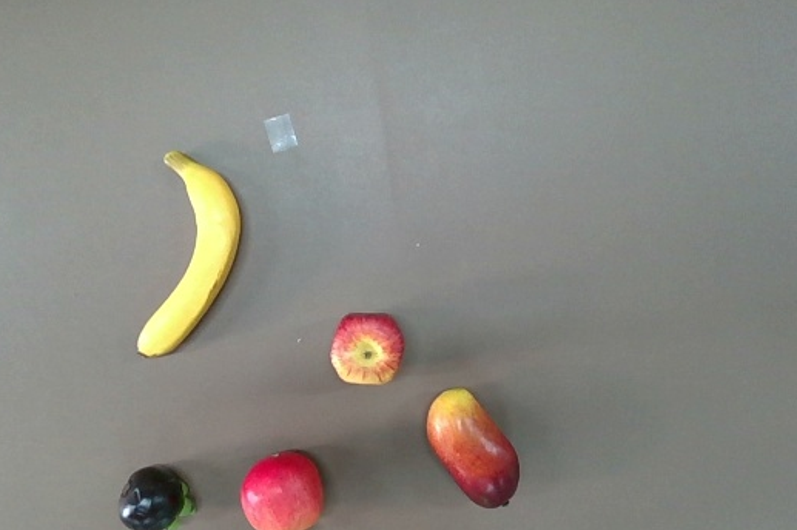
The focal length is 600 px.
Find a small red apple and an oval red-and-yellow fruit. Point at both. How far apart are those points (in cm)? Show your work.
Small red apple: pixel (367, 344), depth ≈ 51.6 cm
Oval red-and-yellow fruit: pixel (470, 444), depth ≈ 54.1 cm
Gap across the image ≈ 13.1 cm
Depth gap = 54.1 - 51.6 = 2.5 cm
Total distance = sqrt(gap across the image^2 + depth gap^2) = sqrt(13.1^2 + 2.5^2) = 13.3 cm
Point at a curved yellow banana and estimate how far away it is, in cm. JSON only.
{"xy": [179, 313], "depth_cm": 53.9}
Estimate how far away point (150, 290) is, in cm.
57.3
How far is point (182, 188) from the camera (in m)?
0.553
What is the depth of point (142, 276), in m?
0.570
